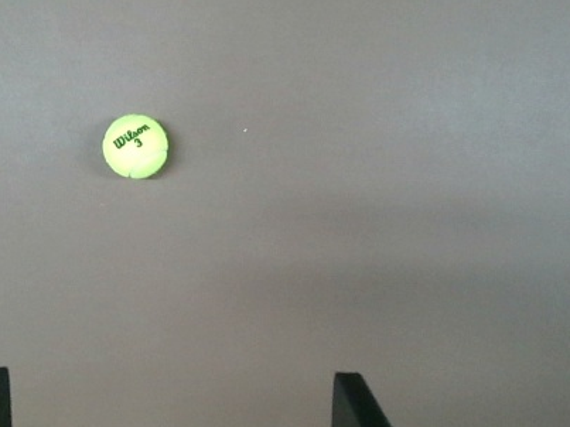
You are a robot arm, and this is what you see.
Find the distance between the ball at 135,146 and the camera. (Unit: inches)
~22.1in
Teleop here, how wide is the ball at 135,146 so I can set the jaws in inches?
~2.6in
